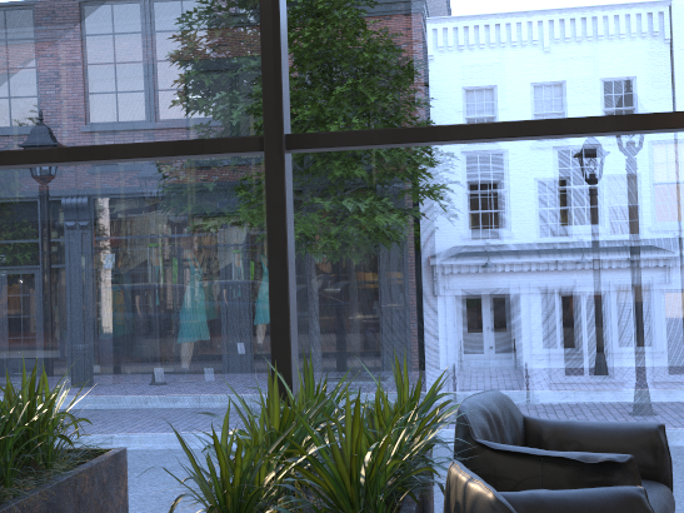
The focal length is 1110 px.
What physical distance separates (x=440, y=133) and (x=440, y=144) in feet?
0.41

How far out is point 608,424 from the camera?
498 centimetres

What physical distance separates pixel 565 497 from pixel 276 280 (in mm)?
1937

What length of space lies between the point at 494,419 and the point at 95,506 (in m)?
1.80

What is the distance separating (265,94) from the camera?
531cm

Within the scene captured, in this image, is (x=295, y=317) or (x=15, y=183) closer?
(x=295, y=317)

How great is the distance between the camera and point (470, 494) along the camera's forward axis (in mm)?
3246

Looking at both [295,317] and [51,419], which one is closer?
[51,419]

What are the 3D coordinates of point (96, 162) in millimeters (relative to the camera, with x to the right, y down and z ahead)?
(-1239, -477, 5527)

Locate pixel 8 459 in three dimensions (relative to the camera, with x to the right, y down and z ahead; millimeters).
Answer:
(-1296, 790, 4240)

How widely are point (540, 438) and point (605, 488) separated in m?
1.10

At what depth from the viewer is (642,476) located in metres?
4.86

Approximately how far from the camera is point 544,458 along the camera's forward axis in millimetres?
4262

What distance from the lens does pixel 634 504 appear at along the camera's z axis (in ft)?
12.6

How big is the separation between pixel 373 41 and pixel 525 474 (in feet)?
55.0

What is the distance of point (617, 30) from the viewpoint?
21.9 meters

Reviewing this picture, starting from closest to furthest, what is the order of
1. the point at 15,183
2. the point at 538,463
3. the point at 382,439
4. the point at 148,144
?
the point at 382,439, the point at 538,463, the point at 148,144, the point at 15,183

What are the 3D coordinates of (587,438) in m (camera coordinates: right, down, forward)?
(1.06, 0.79, 4.94)

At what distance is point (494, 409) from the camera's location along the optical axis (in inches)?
188

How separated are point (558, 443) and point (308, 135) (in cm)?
182

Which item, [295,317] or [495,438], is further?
[295,317]

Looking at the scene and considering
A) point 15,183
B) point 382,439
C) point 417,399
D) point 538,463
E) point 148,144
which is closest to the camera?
point 382,439

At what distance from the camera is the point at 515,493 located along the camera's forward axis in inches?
150
